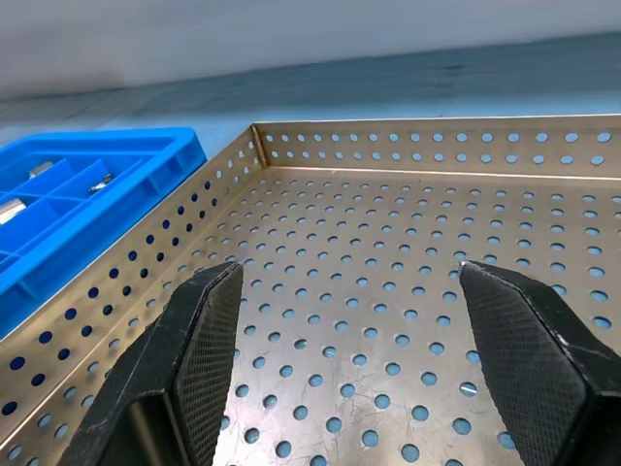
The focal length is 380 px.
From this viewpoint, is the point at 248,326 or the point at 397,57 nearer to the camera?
the point at 248,326

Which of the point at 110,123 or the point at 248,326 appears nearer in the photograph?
the point at 248,326

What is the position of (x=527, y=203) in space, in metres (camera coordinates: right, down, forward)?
(0.128, -0.018, 0.217)

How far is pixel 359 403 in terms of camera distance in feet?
0.498

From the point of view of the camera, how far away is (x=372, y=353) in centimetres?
16.7

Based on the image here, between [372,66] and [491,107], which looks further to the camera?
[372,66]

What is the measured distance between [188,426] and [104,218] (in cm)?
18.2

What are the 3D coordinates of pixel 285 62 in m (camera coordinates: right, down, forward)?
(-0.026, -0.248, 0.548)

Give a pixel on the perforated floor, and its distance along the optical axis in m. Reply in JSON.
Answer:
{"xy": [389, 291], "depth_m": 0.191}

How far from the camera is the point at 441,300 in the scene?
0.591 ft

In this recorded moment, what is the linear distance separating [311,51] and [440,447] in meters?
0.509

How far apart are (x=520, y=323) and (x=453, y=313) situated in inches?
4.11

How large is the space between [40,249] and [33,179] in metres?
0.189

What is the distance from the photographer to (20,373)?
17.6 centimetres

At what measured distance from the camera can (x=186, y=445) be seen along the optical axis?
0.062 metres

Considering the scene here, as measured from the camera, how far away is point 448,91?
0.348 metres

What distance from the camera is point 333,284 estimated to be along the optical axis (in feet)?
0.668

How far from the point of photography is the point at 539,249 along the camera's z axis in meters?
0.190
